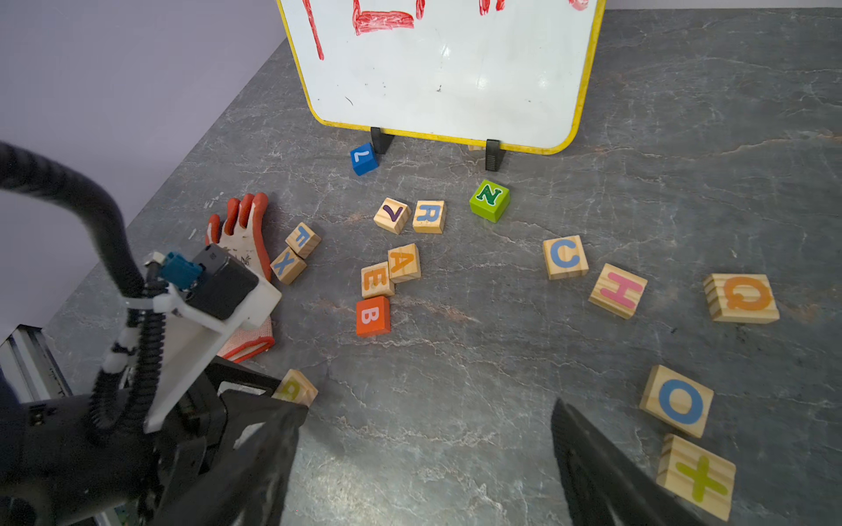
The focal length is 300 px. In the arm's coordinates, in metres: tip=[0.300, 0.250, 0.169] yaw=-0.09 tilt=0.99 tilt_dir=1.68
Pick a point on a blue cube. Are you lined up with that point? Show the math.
Blue cube: at (364, 161)
Spot straight below the gripper: (484, 426)
Offset right in the picture ≈ -0.118 m
Offset up in the picture ≈ 0.266 m
Picture right, in the arm's axes = (cos(yaw), sin(yaw)) = (cos(-0.09), sin(-0.09)) = (0.996, -0.090)
Picture up, in the arm's axes = (-sin(yaw), cos(yaw)) = (0.090, 0.996)
Move = offset right × picture right + offset up × picture up = -0.118 × (0.996, -0.090) + 0.266 × (0.090, 0.996) = (-0.094, 0.276) m
New position = tip + move = (0.300, 0.250) + (-0.094, 0.276) = (0.206, 0.526) m
Distance to move = √((-0.094)² + 0.276²) = 0.292 m
Lined up (within 0.02 m)? 0.292 ≥ 0.02, so no
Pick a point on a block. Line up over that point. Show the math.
Block: at (741, 300)
Spot straight below the gripper: (484, 426)
Offset right in the picture ≈ 0.182 m
Offset up in the picture ≈ 0.071 m
Picture right, in the arm's axes = (cos(yaw), sin(yaw)) = (cos(-0.09), sin(-0.09)) = (0.996, -0.090)
Picture up, in the arm's axes = (-sin(yaw), cos(yaw)) = (0.090, 0.996)
Move = offset right × picture right + offset up × picture up = 0.182 × (0.996, -0.090) + 0.071 × (0.090, 0.996) = (0.188, 0.054) m
New position = tip + move = (0.300, 0.250) + (0.188, 0.054) = (0.488, 0.304) m
Distance to move = √(0.188² + 0.054²) = 0.196 m
Lined up already (within 0.02 m)? 0.196 ≥ 0.02, so no
